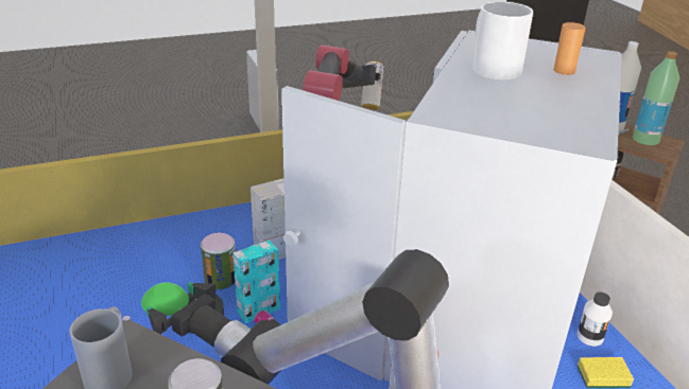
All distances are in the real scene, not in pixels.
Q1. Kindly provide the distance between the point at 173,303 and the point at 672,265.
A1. About 0.96 meters

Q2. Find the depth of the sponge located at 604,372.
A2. About 1.26 meters

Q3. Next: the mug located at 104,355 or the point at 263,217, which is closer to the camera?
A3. The mug located at 104,355

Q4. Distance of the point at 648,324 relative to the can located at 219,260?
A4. About 0.92 meters

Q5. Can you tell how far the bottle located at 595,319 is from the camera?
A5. About 1.32 meters

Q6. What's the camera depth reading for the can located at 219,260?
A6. About 1.42 meters

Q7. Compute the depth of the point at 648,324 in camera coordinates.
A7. About 1.37 meters

